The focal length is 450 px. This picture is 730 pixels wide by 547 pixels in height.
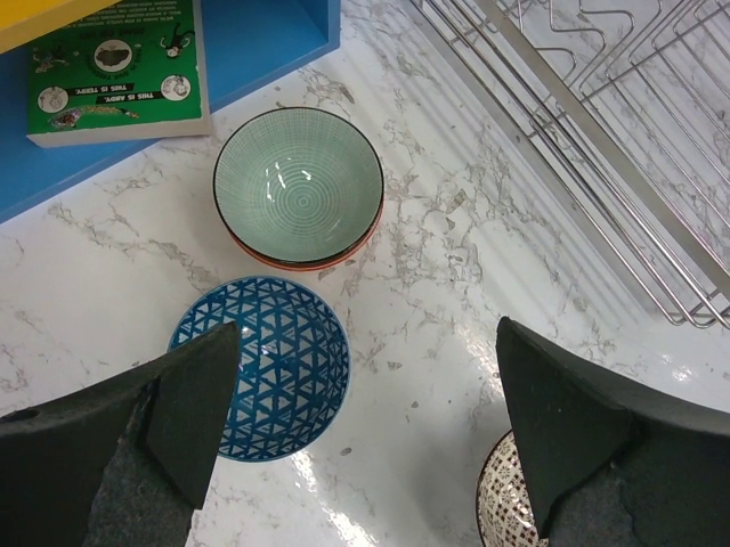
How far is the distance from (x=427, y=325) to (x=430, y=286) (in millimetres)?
32

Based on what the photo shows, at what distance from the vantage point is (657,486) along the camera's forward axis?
0.065 metres

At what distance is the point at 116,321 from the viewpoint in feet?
1.113

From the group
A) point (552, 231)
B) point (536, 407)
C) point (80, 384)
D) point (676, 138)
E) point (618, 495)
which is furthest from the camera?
point (676, 138)

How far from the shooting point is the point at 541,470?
0.110 m

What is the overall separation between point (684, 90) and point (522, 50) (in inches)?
9.60

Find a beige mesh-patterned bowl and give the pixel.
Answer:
(502, 507)

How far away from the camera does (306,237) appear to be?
0.332 meters

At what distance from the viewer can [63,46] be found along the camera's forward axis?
347 mm

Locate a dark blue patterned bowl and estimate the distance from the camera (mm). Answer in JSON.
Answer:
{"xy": [268, 365], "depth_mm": 334}

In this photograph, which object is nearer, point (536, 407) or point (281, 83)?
point (536, 407)

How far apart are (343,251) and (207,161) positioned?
0.165 metres

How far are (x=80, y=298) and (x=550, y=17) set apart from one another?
48.8 cm

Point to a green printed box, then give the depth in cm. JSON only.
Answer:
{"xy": [114, 68], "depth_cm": 34.6}

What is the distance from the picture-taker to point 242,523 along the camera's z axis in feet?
1.041

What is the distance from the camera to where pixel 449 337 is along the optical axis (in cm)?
35.8

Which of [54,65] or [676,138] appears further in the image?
[676,138]

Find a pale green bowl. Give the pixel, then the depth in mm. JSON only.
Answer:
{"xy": [299, 185], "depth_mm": 343}

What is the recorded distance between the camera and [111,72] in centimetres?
34.5

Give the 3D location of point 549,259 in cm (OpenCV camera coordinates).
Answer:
(15.1, -1.3, 37.9)

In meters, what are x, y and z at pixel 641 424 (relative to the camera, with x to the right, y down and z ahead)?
(0.042, 0.023, 0.068)
